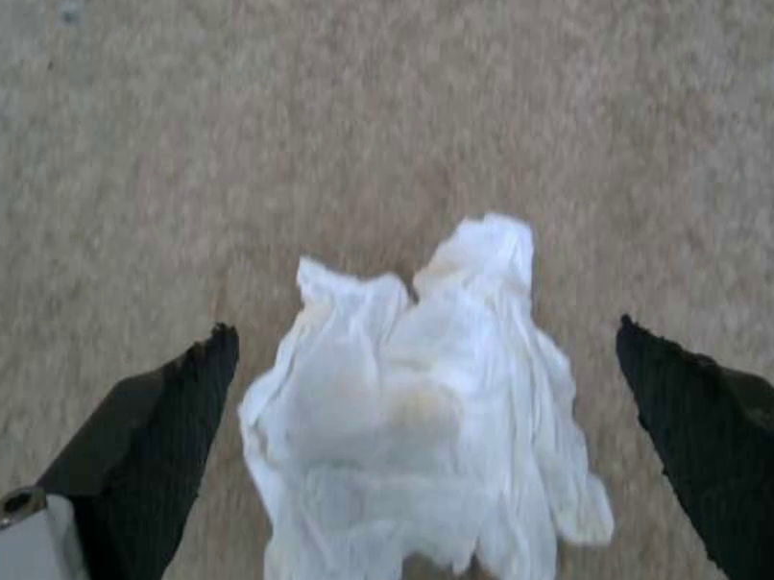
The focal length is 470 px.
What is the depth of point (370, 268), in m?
0.171
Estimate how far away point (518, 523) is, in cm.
13.9
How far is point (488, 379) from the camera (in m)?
0.143
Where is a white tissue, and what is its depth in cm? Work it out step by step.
Location: (421, 422)
Opposite edges: (258, 491), (574, 416)
Apparent size = sqrt((574 - 258)^2 + (491 - 416)^2) = 325 px
Real size ≈ 10.2 cm
Distance = focal length * real size / apparent size = 470 * 10.2 / 325 = 14.8 cm
